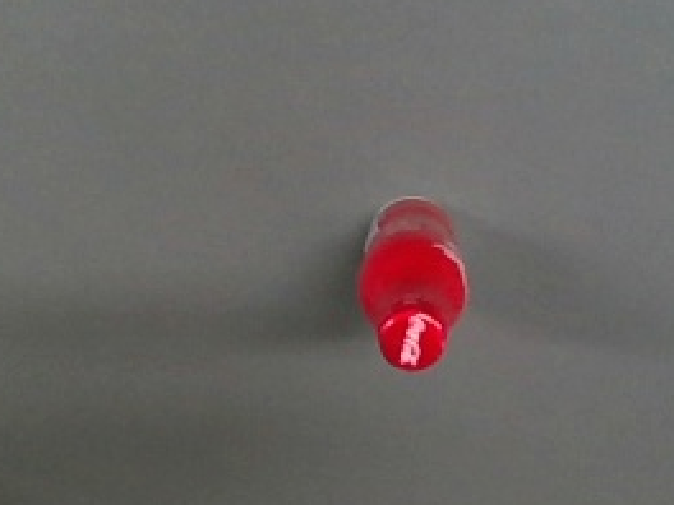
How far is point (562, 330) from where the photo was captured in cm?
59.0

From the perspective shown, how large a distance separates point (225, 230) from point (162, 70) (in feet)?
0.33

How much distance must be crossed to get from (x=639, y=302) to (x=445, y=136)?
0.15 meters

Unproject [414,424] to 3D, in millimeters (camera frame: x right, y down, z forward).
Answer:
(48, 108, 608)

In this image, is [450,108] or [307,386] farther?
[307,386]

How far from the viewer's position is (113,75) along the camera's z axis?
571mm

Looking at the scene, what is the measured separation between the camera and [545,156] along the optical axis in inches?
22.35

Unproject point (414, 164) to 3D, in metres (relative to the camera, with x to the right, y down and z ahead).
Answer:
(0.045, -0.050, 0.573)

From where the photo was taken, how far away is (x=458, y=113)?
1.854ft

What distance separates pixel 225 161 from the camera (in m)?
0.58

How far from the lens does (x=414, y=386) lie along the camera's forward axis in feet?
1.98

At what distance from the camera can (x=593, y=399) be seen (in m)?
0.60

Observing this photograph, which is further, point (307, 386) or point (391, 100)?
point (307, 386)

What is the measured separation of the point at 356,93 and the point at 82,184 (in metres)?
0.17

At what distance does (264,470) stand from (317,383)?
0.07 m

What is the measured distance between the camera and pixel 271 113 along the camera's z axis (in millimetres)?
571

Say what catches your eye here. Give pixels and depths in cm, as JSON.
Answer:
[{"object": "red bottle", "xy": [412, 284], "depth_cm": 43.2}]
